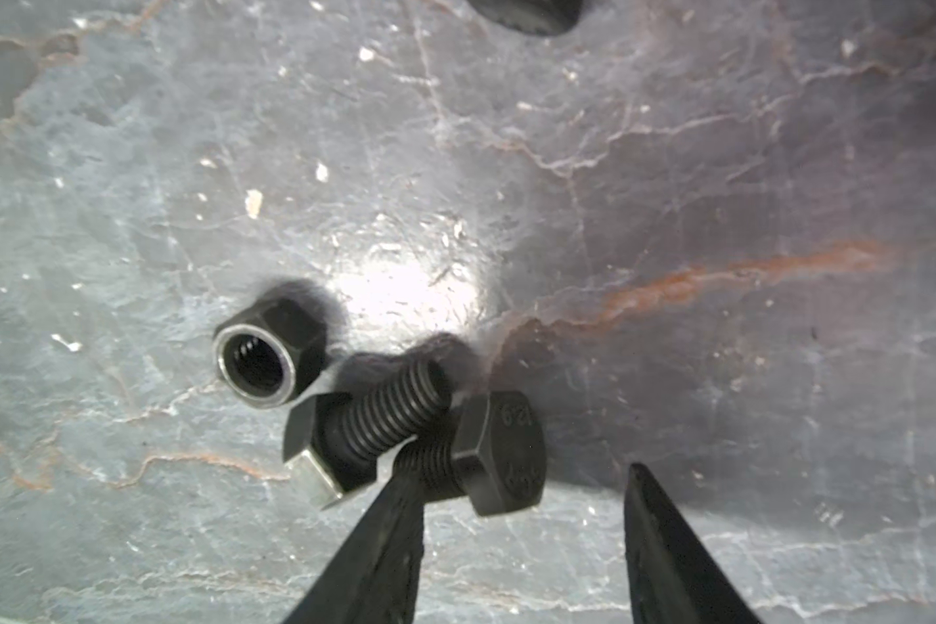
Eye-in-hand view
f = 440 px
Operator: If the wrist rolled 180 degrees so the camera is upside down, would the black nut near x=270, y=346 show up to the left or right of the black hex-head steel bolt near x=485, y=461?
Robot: Right
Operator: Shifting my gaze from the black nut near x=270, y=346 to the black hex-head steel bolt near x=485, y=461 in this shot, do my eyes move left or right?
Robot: Right
